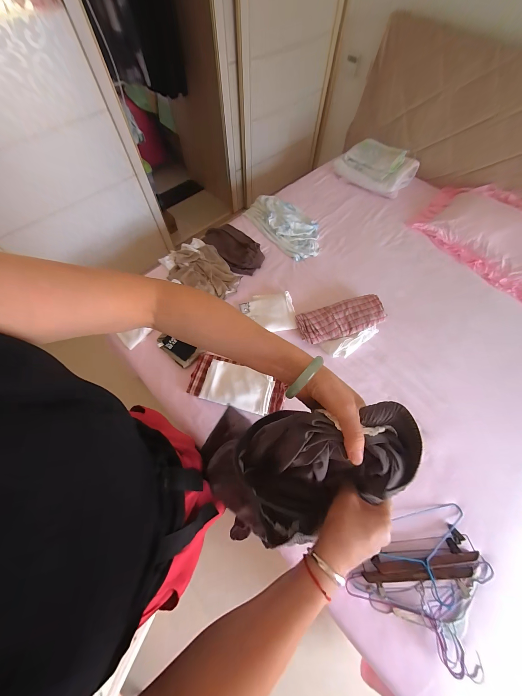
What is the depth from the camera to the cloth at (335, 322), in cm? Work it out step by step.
Edge pixels: (299, 332), (383, 307)
Actual span across the view: about 36.5 cm
Apparent span = sqrt((383 - 299)^2 + (332 - 307)^2) = 88 px
Focal length: about 240 px
Distance from the camera = focal length * actual span / apparent span = 240 * 36.5 / 88 = 99.5 cm
